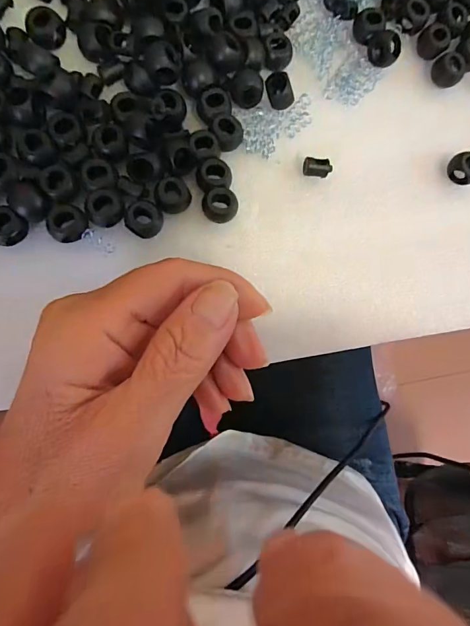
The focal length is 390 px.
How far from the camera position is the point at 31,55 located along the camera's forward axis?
0.19 meters

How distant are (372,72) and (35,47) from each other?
0.17m

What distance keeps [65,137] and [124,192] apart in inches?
1.45

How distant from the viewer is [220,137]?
19.4 cm

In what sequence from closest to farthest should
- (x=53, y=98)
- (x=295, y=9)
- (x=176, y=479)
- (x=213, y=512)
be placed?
(x=53, y=98), (x=295, y=9), (x=213, y=512), (x=176, y=479)

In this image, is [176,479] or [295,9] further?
[176,479]

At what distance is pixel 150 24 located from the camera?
0.626 feet

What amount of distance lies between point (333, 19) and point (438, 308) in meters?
0.17

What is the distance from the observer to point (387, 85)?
218 millimetres

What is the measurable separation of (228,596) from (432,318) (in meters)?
0.19

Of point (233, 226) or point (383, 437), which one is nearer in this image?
point (233, 226)

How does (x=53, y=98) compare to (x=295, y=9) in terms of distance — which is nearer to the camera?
(x=53, y=98)

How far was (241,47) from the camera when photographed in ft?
0.64

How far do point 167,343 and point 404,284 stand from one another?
0.470 feet

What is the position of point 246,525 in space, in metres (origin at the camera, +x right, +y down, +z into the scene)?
(0.008, 0.140, 0.265)

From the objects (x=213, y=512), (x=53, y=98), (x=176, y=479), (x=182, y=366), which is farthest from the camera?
(x=176, y=479)

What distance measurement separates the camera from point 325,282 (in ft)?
0.68

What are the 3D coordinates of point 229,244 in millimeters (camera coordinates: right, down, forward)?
(-3, -35, 203)

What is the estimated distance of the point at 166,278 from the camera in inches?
5.47

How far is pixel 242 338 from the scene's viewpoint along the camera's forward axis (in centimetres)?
16.8

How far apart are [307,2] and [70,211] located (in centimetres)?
17.5

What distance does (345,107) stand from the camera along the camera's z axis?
21.5cm

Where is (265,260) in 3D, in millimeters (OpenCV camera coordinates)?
(16, -28, 206)
